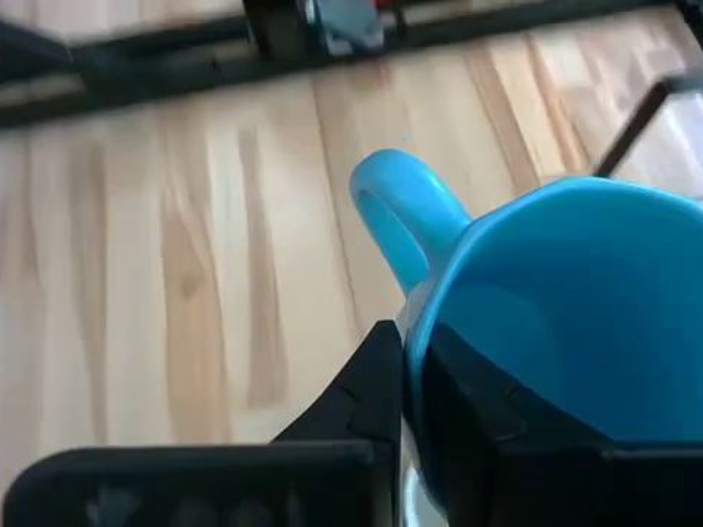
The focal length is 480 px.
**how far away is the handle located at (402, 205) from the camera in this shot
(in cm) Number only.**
11.7

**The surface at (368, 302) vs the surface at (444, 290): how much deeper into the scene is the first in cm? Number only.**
26.0

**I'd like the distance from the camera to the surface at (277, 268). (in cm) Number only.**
37.2

